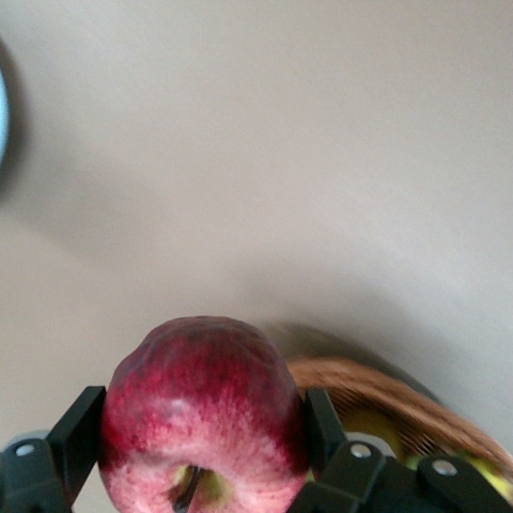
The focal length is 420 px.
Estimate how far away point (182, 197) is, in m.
0.36
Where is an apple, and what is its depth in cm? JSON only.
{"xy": [202, 432], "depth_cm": 11.7}
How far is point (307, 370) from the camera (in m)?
0.33
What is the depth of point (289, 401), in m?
0.13
